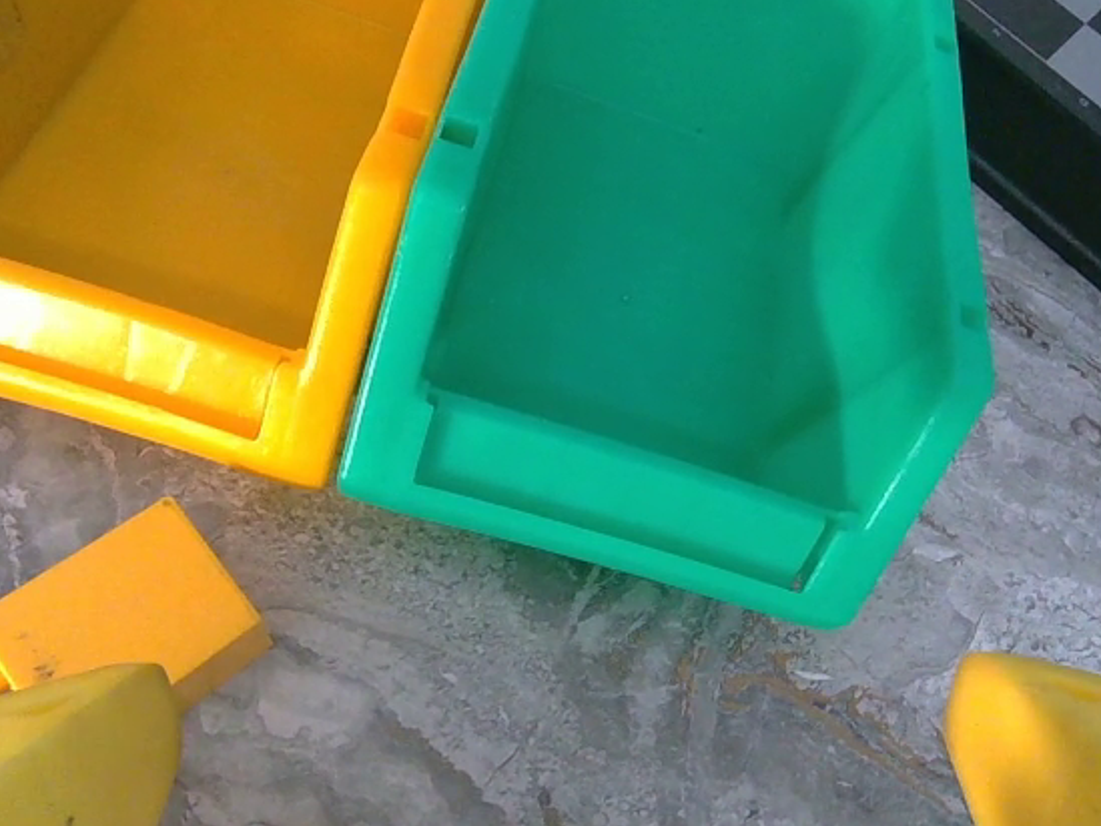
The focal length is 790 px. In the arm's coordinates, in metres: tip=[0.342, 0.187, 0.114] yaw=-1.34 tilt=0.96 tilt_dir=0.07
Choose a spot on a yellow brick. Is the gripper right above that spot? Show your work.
Yellow brick: at (115, 612)
Spot straight below the gripper: (468, 760)
Error right in the image ≈ -0.071 m
Error up in the image ≈ 0.022 m
Image right, in the arm's axes = (cos(yaw), sin(yaw)) = (cos(-1.34), sin(-1.34)) = (0.229, -0.973)
Image up, in the arm's axes = (-sin(yaw), cos(yaw)) = (0.973, 0.229)
Move = error right * image right + error up * image up = -0.071 * (0.229, -0.973) + 0.022 * (0.973, 0.229) = (0.005, 0.074) m
Goal = tip + move = (0.342, 0.187) + (0.005, 0.074) = (0.347, 0.261) m
Length of the move = sqrt(0.005^2 + 0.074^2) = 0.074 m
Lined up (within 0.02 m)? 0.074 >= 0.02, so no
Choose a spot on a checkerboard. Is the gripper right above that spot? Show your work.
Checkerboard: at (1095, 41)
Spot straight below the gripper: (468, 760)
Error right in the image ≈ 0.226 m
Error up in the image ≈ 0.250 m
Image right, in the arm's axes = (cos(yaw), sin(yaw)) = (cos(-1.34), sin(-1.34)) = (0.229, -0.973)
Image up, in the arm's axes = (-sin(yaw), cos(yaw)) = (0.973, 0.229)
Move = error right * image right + error up * image up = 0.226 * (0.229, -0.973) + 0.250 * (0.973, 0.229) = (0.295, -0.163) m
Goal = tip + move = (0.342, 0.187) + (0.295, -0.163) = (0.637, 0.024) m
Length of the move = sqrt(0.295^2 + (-0.163)^2) = 0.337 m
Lined up (within 0.02 m)? 0.337 >= 0.02, so no
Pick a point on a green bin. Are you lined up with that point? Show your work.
Green bin: at (614, 492)
Spot straight below the gripper: (468, 760)
Error right in the image ≈ 0.024 m
Error up in the image ≈ 0.049 m
Image right, in the arm's axes = (cos(yaw), sin(yaw)) = (cos(-1.34), sin(-1.34)) = (0.229, -0.973)
Image up, in the arm's axes = (-sin(yaw), cos(yaw)) = (0.973, 0.229)
Move = error right * image right + error up * image up = 0.024 * (0.229, -0.973) + 0.049 * (0.973, 0.229) = (0.053, -0.012) m
Goal = tip + move = (0.342, 0.187) + (0.053, -0.012) = (0.395, 0.175) m
Length of the move = sqrt(0.053^2 + (-0.012)^2) = 0.054 m
Lined up (within 0.02 m)? 0.054 >= 0.02, so no
